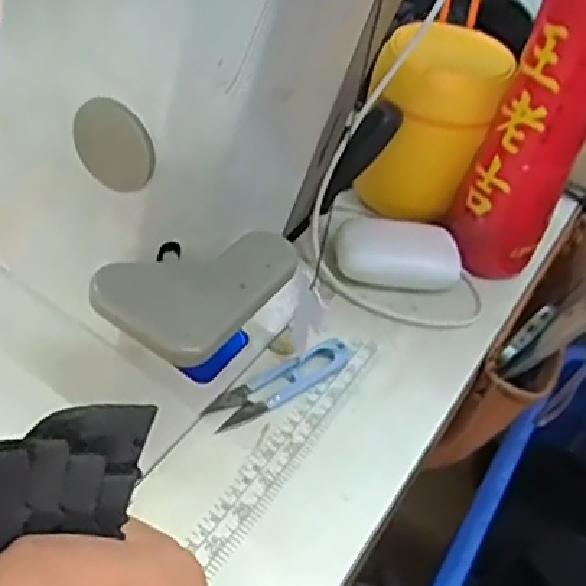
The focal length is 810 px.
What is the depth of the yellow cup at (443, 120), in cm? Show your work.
Edges: (465, 27), (380, 214)
Actual size ~ 14.5 cm
Size in pixels = sqrt((465 - 380)**2 + (214 - 27)**2) = 205 px
Distance = focal length * actual size / size in pixels = 810 * 14.5 / 205 = 57.3 cm
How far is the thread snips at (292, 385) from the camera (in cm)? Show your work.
Edges: (206, 414), (344, 342)
Actual size ~ 9.2 cm
Size in pixels = sqrt((344 - 206)**2 + (414 - 342)**2) = 156 px
Distance = focal length * actual size / size in pixels = 810 * 9.2 / 156 = 47.8 cm
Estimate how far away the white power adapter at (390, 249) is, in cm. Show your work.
Edges: (332, 248), (462, 262)
Actual size ~ 8.8 cm
Size in pixels = sqrt((462 - 332)**2 + (262 - 248)**2) = 131 px
Distance = focal length * actual size / size in pixels = 810 * 8.8 / 131 = 54.4 cm
